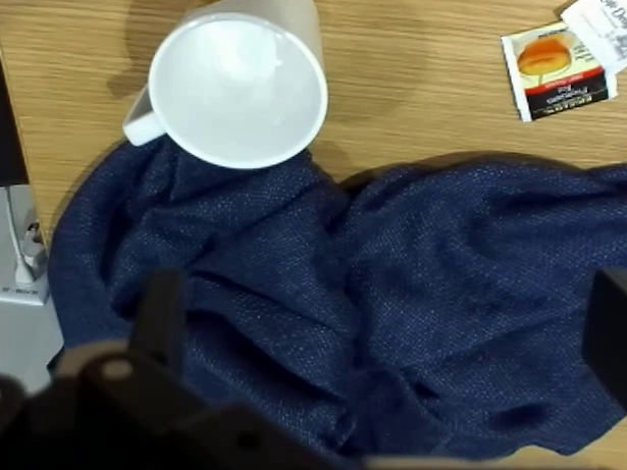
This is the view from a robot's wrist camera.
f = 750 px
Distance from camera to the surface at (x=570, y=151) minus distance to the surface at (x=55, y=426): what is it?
40.2 cm

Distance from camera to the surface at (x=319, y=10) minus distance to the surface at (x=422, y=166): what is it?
-7.7 cm

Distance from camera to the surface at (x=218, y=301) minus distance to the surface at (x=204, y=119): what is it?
8.9 cm

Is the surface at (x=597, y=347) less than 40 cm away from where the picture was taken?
yes

